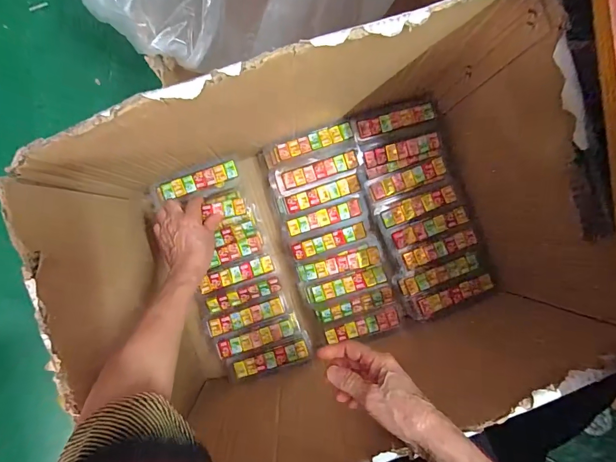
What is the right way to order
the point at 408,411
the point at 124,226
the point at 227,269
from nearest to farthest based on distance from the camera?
the point at 408,411, the point at 124,226, the point at 227,269

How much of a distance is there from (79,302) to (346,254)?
373 mm

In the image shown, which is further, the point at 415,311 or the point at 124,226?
the point at 415,311

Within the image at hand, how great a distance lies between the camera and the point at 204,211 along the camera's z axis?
1.807ft

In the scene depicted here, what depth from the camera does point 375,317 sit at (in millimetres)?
578

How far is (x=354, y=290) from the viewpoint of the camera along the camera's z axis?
0.58 meters

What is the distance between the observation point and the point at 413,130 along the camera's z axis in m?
0.58

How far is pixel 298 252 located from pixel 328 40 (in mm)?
331

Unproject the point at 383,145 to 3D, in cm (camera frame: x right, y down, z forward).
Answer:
(11.9, -13.4, 57.7)

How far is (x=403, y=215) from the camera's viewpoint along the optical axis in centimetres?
58.0

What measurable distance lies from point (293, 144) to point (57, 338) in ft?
1.30

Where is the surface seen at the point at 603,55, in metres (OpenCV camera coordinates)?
(0.218, -0.129, 0.277)

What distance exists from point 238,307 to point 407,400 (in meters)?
0.32

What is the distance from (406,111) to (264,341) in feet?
1.40

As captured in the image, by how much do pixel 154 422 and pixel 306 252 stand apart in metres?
0.36

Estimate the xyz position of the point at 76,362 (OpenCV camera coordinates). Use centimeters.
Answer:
(-22.2, 12.7, 33.2)

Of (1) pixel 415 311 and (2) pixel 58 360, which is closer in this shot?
(2) pixel 58 360

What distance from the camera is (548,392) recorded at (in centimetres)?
33.1

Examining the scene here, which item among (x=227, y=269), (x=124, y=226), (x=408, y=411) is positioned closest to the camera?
(x=408, y=411)

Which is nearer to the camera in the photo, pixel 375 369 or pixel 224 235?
pixel 375 369

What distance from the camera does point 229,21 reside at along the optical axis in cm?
65.9

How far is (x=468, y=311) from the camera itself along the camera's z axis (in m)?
0.56

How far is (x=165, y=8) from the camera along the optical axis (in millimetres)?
547
